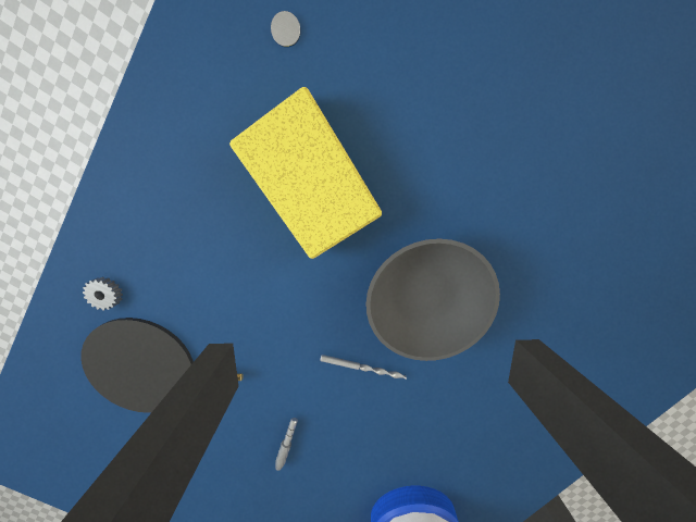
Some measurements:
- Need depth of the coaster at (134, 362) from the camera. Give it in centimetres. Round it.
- 24 cm.
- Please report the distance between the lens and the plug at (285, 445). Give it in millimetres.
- 263 mm.
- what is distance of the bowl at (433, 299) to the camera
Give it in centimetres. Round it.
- 22 cm.
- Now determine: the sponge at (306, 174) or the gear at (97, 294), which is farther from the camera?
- The gear.
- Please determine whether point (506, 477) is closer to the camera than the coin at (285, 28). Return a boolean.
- False
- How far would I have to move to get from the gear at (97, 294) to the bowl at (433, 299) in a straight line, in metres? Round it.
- 0.27 m.
